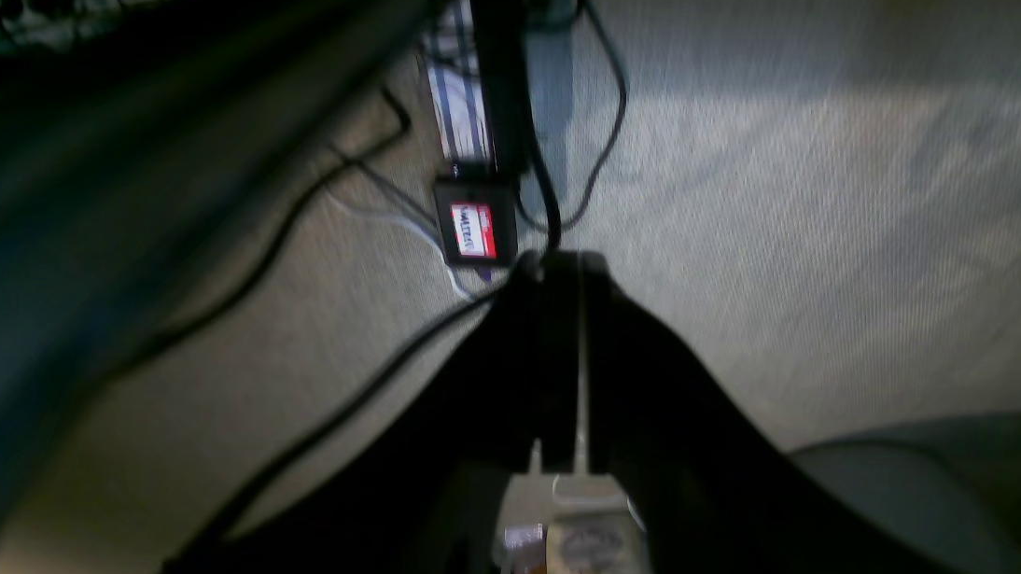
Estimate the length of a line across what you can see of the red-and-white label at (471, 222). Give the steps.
Actual size ≈ 6.7 cm
Edges: (469, 203), (477, 256)
Size in pixels = √((477 − 469)² + (256 − 203)²) = 54 px
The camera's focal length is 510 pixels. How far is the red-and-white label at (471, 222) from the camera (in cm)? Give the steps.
Distance = focal length × actual size ÷ size in pixels = 510 × 6.7 ÷ 54 = 63.3 cm
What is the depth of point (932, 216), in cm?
65.6
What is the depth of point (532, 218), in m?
0.666
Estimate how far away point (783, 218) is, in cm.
66.2
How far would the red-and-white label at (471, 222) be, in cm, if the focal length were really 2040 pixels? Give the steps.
Distance = focal length × actual size ÷ size in pixels = 2040 × 6.7 ÷ 54 = 253.1 cm
